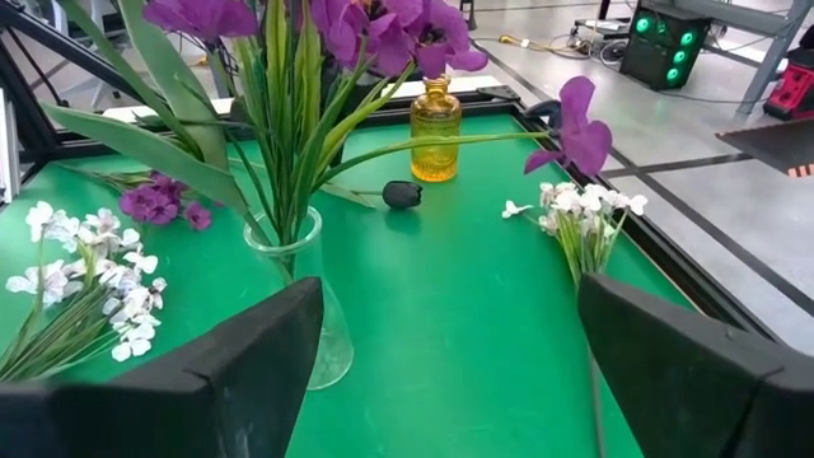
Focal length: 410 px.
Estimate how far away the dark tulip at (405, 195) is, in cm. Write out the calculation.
Actual size ≈ 4.5 cm
Endpoints: (383, 195), (420, 195)
Size in pixels = 420 − 383 = 37 px
Depth = focal length × actual size ÷ size in pixels = 410 × 4.5 ÷ 37 = 49.9 cm
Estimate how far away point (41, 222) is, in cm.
36.2
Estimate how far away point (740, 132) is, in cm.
249.4
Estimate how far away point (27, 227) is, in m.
0.485
